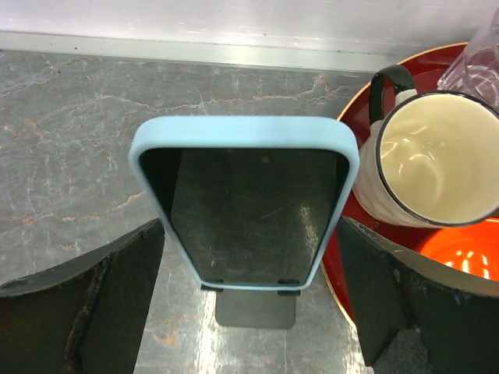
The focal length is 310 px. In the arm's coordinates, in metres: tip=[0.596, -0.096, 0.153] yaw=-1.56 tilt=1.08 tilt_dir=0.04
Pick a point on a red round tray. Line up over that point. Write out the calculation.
Red round tray: pixel (426, 65)
Spot straight below the gripper: (250, 226)
Offset right in the picture ≈ 0.155 m
Offset up in the picture ≈ 0.154 m
Picture right, in the arm's axes = (cos(yaw), sin(yaw)) = (cos(-1.56), sin(-1.56)) = (0.011, -1.000)
Picture up, in the arm's axes = (-sin(yaw), cos(yaw)) = (1.000, 0.011)
Move = offset right × picture right + offset up × picture up = 0.155 × (0.011, -1.000) + 0.154 × (1.000, 0.011) = (0.156, -0.153) m
Goal = tip + move = (0.596, -0.096) + (0.156, -0.153) = (0.752, -0.249) m
Distance to move = √(0.156² + (-0.153)²) = 0.219 m
Lined up to begin with (within 0.02 m)? 0.219 ≥ 0.02, so no
